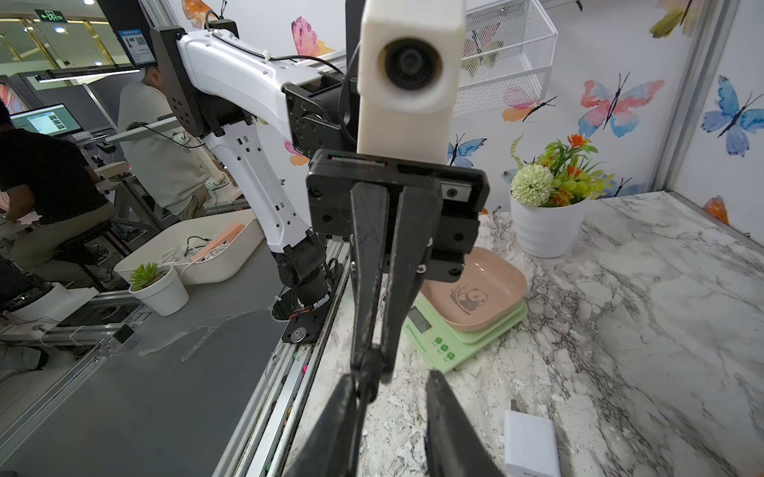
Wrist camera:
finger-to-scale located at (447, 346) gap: 328 mm.
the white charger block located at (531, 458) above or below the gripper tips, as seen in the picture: Below.
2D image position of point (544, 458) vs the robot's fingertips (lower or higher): Lower.
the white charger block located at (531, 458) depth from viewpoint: 274 mm.
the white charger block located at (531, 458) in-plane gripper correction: Right by 151 mm, down by 225 mm.
